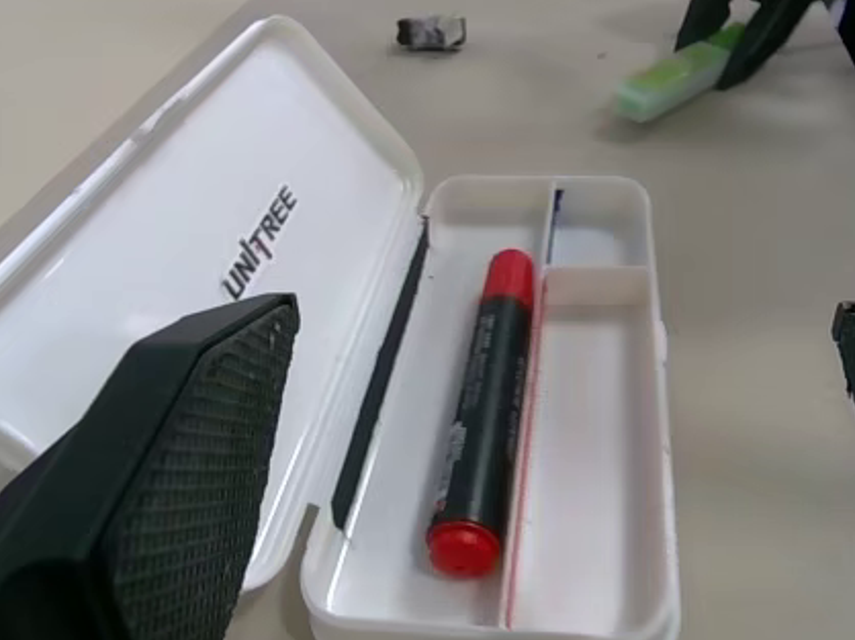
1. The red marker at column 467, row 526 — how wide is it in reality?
1.6 cm
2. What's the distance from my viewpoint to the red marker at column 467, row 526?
17.5 cm
